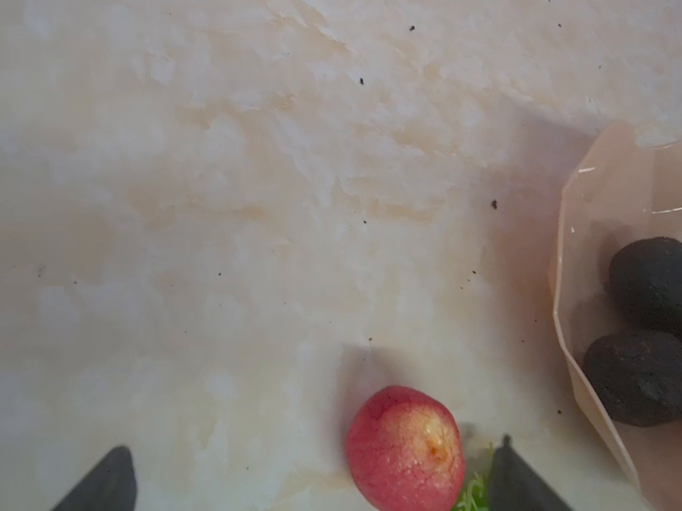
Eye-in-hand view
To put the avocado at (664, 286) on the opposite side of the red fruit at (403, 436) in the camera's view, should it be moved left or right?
Left.
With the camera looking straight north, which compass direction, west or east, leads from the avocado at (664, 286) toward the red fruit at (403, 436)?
West.
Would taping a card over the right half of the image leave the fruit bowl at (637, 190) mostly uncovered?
No.
